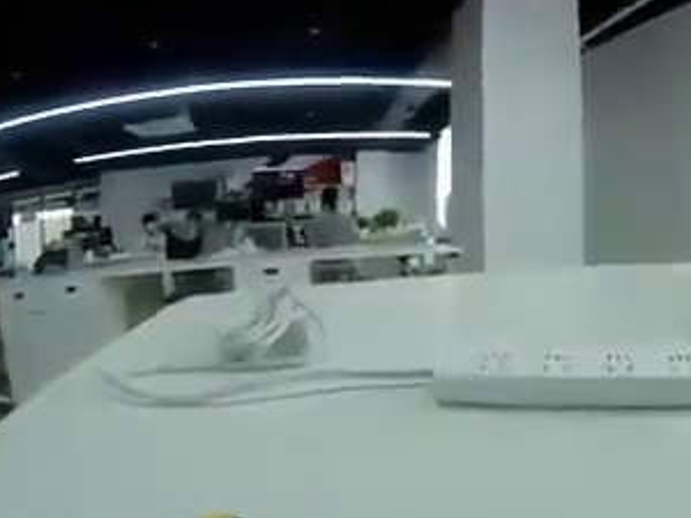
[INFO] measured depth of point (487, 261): 2.94 m
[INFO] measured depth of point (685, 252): 2.63 m
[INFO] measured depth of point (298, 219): 4.72 m
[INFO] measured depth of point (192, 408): 0.36 m
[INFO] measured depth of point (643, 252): 3.07 m
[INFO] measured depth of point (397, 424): 0.31 m
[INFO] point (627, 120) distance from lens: 3.18 m
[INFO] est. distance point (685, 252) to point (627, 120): 1.18 m
